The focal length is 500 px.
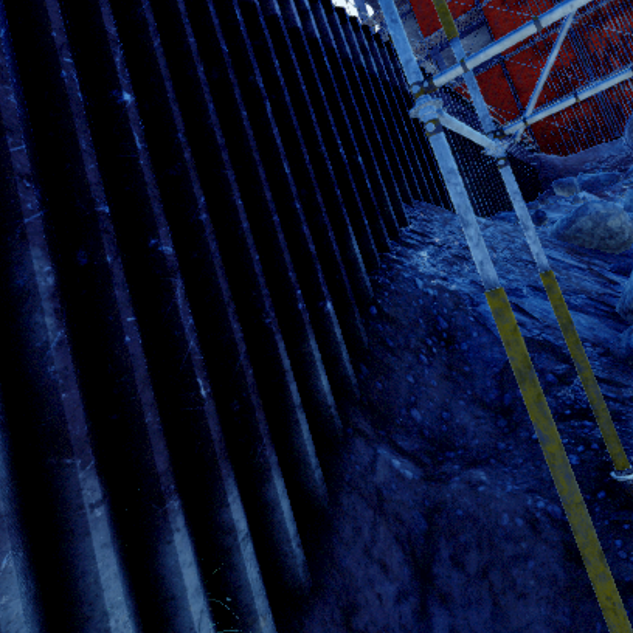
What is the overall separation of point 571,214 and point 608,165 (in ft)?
50.4

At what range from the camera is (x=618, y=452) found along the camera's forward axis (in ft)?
12.0

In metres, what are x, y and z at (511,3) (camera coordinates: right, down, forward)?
(12.25, -19.81, 29.78)

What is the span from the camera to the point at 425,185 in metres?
9.13

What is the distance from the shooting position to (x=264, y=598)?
369 centimetres

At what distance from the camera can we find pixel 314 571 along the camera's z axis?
13.6 ft

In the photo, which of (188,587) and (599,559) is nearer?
(599,559)

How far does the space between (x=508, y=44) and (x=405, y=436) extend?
369 cm

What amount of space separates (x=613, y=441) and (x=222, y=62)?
16.0 ft

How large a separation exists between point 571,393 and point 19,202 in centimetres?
481

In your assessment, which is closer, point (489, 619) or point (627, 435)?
point (489, 619)

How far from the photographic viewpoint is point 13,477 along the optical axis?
265 cm

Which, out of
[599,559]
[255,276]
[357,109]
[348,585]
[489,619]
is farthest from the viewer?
[357,109]

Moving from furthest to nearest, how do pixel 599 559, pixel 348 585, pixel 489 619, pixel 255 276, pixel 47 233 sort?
pixel 255 276 > pixel 348 585 > pixel 489 619 > pixel 47 233 > pixel 599 559

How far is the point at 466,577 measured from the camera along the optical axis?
12.9 feet

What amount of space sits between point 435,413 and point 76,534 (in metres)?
3.47

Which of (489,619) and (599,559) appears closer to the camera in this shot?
(599,559)

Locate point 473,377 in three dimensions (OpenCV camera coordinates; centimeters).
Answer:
(164, 60, 544)

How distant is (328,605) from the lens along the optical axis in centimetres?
398

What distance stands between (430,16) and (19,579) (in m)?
38.4

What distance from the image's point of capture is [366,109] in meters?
7.91

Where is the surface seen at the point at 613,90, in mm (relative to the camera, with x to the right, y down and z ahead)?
(18191, -14028, 30017)

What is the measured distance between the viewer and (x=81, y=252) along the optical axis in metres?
3.25
